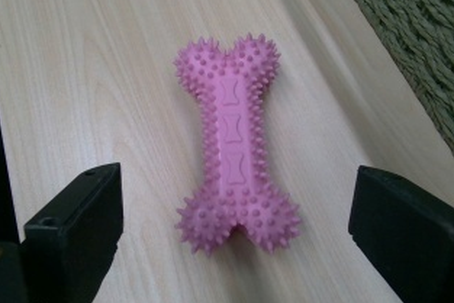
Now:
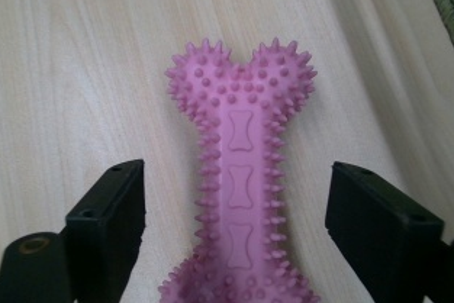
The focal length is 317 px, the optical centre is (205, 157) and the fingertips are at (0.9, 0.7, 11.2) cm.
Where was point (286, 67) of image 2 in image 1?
[258, 49]
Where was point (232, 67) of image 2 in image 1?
[220, 53]
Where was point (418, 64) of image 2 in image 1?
[355, 51]
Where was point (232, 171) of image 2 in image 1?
[225, 118]
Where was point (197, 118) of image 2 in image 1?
[198, 89]
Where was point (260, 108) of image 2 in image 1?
[242, 76]
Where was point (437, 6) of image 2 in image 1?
[362, 12]
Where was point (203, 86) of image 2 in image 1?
[201, 65]
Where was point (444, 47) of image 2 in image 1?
[372, 39]
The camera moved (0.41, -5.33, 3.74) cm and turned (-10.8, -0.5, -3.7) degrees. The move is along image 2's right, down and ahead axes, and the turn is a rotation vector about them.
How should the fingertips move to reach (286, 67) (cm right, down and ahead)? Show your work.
Match in image 1: (258, 49)
Lens distortion: small
Without the rotation = (258, 49) rotated by (10.8, 0.5, 3.7) degrees = (275, -19)
Disparity in y = -19 - 67 = -86 px
Pixels from centre = -19 - 157 = -176 px
Depth = (focal length × move down - pixels from centre × move ahead) / disparity = (317 × (-5.33) - (-176) × 3.74) / (-86) = (-1689.61 - (-658.24)) / (-86) = -1031.37 / (-86) = 12.0 cm
Right of the camera = (x - centre x) × depth / focal length = (286 - 205) × 12.0 / 317 = 3.1 cm
Down from the camera = (y - centre y) × depth / focal length = (67 - 157) × 12.0 / 317 = -3.4 cm
Offset = (right, down, depth) - fingertips = (3.1, -3.4, 12.0) - (0.9, 0.7, 11.2) = (2.2, -4.1, 0.8) cm
Would closing now pinch that exact spot? no
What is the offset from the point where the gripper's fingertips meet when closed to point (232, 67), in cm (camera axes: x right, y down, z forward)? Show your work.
Match in image 1: (220, 53)
Lens distortion: small
Without the rotation = (220, 53) rotated by (10.8, 0.5, 3.7) degrees = (233, -17)
Disparity in y = -17 - 67 = -84 px
Pixels from centre = -17 - 157 = -174 px
Depth = (focal length × move down - pixels from centre × move ahead) / disparity = (317 × (-5.33) - (-174) × 3.74) / (-84) = (-1689.61 - (-650.76)) / (-84) = -1038.85 / (-84) = 12.4 cm
Right of the camera = (x - centre x) × depth / focal length = (232 - 205) × 12.4 / 317 = 1.1 cm
Down from the camera = (y - centre y) × depth / focal length = (67 - 157) × 12.4 / 317 = -3.5 cm
Offset = (right, down, depth) - fingertips = (1.1, -3.5, 12.4) - (0.9, 0.7, 11.2) = (0.2, -4.2, 1.2) cm
Would closing now pinch that exact spot? no
